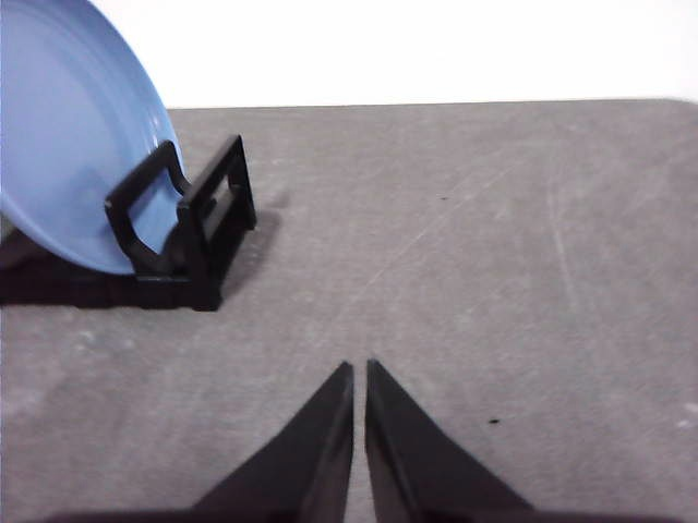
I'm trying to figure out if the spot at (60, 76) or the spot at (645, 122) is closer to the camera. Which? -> The spot at (60, 76)
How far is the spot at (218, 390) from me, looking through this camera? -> Around 27.0 cm
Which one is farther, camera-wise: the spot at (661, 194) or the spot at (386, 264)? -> The spot at (661, 194)
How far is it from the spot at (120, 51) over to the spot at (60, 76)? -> Around 5.8 cm
